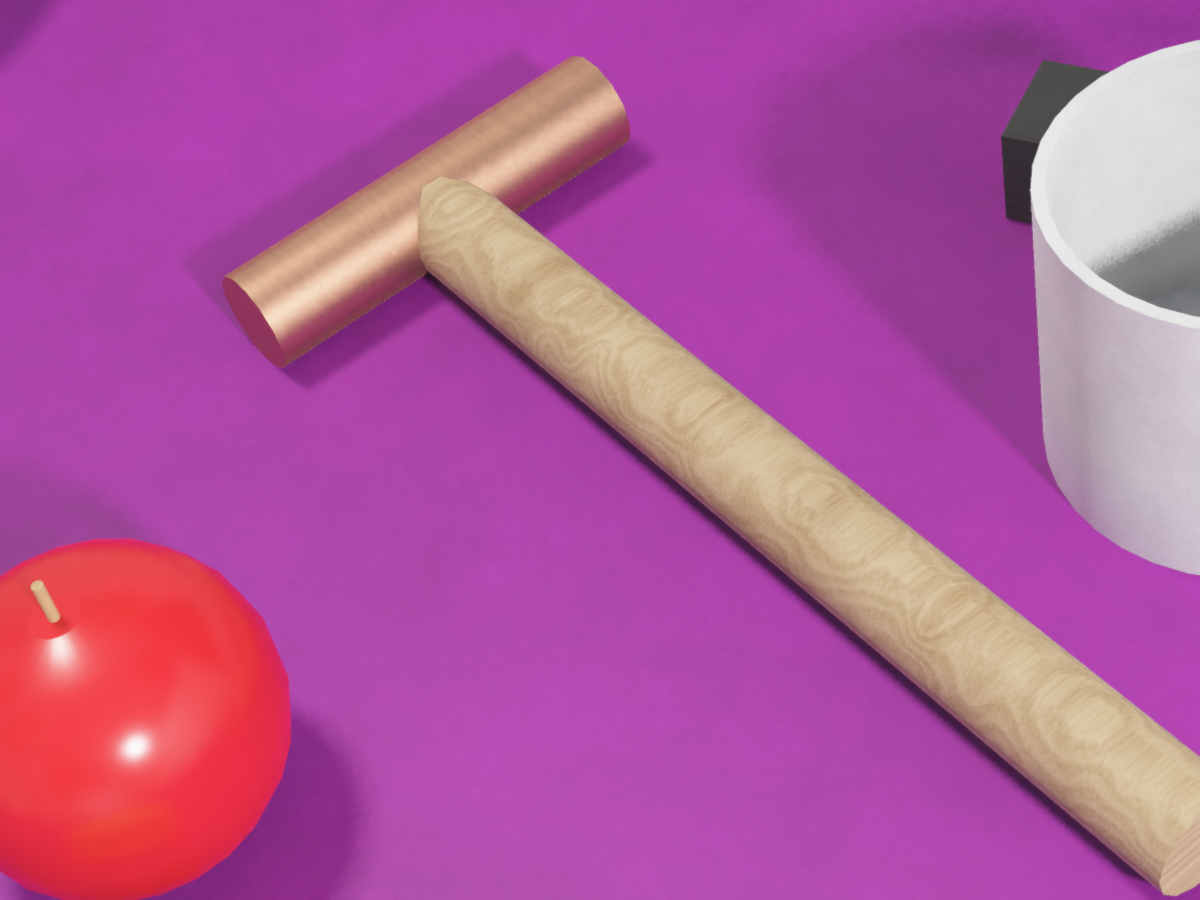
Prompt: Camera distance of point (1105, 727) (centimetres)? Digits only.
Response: 48.7

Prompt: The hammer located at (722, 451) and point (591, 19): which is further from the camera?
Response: point (591, 19)

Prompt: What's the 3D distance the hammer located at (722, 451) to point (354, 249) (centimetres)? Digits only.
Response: 12.0

